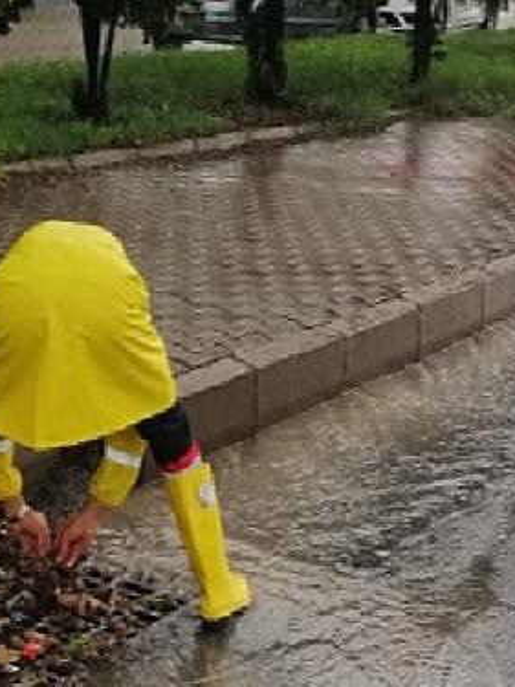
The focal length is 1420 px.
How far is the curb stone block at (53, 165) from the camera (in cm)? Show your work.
Edges: (30, 164), (70, 164)
True span ~ 27.1 cm
Apparent span = 70 - 30 = 40 px
Depth = focal length * true span / apparent span = 1420 * 27.1 / 40 = 962.0 cm
